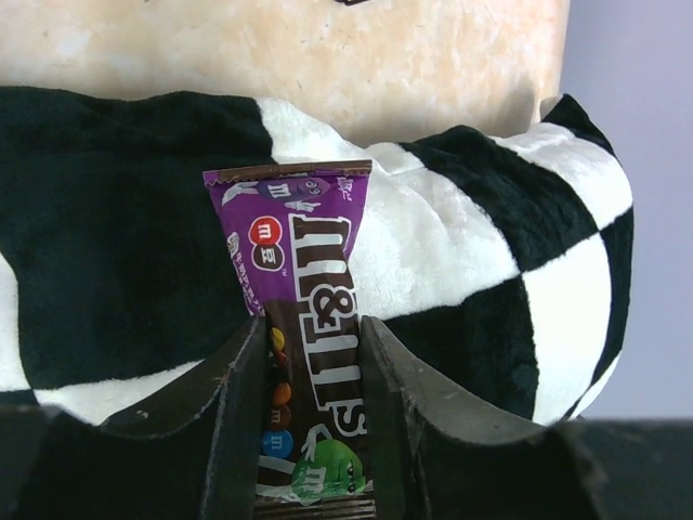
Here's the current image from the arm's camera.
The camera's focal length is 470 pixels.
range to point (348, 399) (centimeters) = 13.7
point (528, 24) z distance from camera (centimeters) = 62.7
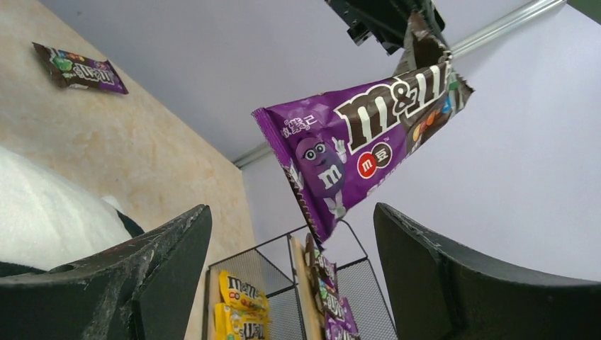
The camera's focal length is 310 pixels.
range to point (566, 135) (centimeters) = 62.3
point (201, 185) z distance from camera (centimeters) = 63.9
